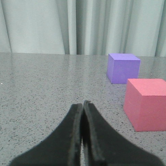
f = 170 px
Seen from the camera, of point [99, 38] and the purple cube at [123, 67] the further one is point [99, 38].
From the viewpoint, the curtain at [40, 26] is farther than point [144, 142] by approximately 369 millimeters.
The camera sees the pink-red cube at [153, 103] at a depth of 234 millimeters.
